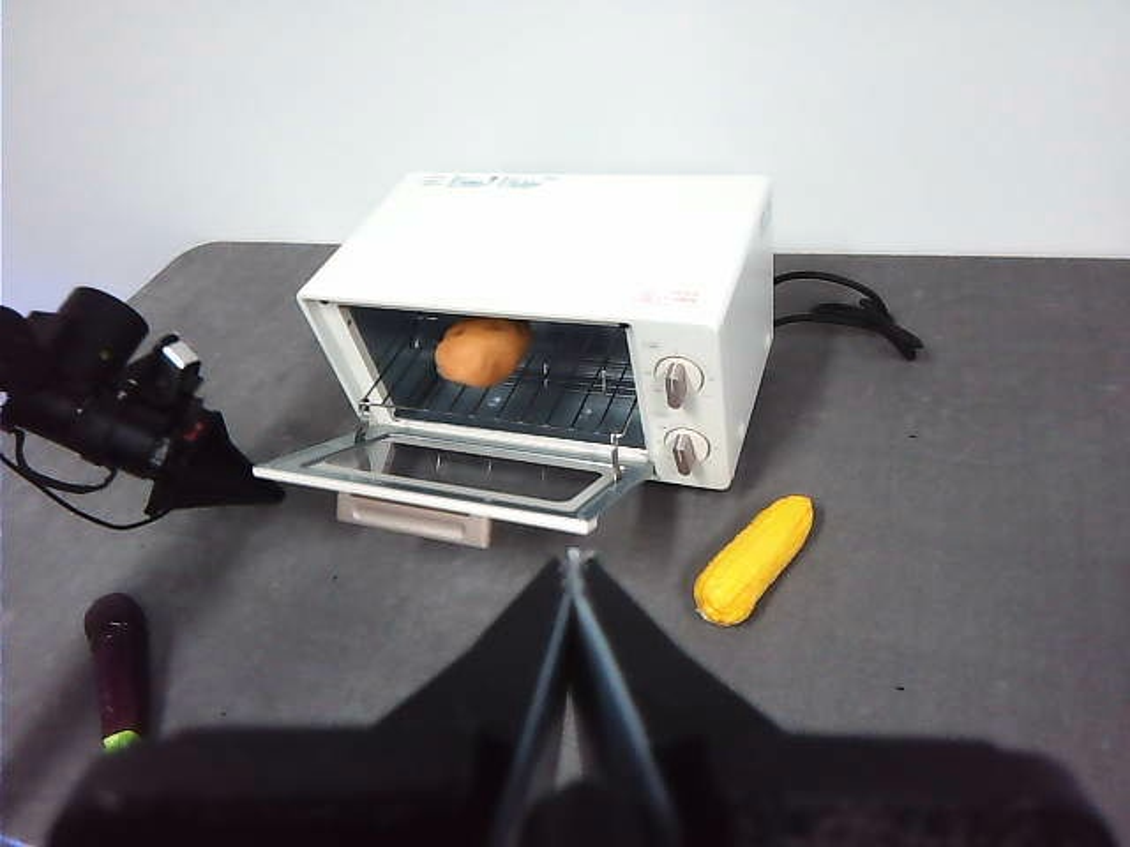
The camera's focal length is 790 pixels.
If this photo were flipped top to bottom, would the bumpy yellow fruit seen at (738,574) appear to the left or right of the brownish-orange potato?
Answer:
right
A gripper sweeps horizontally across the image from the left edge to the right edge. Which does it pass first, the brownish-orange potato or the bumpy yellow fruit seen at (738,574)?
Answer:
the brownish-orange potato
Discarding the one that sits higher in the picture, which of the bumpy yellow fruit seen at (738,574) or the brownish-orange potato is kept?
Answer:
the bumpy yellow fruit
